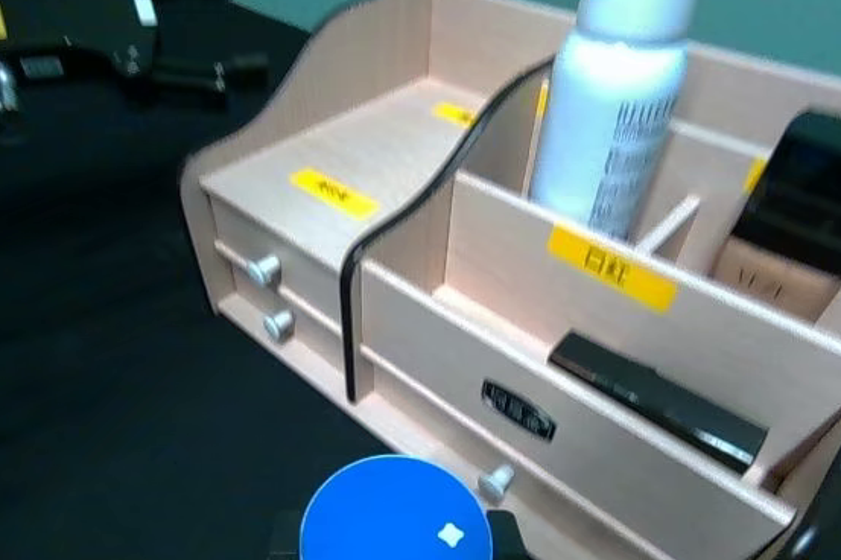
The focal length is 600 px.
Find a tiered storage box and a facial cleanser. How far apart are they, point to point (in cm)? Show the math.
Tiered storage box: pixel (342, 151), depth ≈ 30.8 cm
Facial cleanser: pixel (622, 114), depth ≈ 19.8 cm
Difference across the image ≈ 10.0 cm
Depth difference = 30.8 - 19.8 = 11.0 cm
Straight-line distance = sqrt(difference across the image^2 + depth difference^2) = sqrt(10.0^2 + 11.0^2) = 14.9 cm
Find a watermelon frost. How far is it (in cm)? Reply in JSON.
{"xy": [394, 545], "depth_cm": 14.5}
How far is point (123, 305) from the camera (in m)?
0.352
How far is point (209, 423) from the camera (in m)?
0.290
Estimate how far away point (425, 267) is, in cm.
26.9
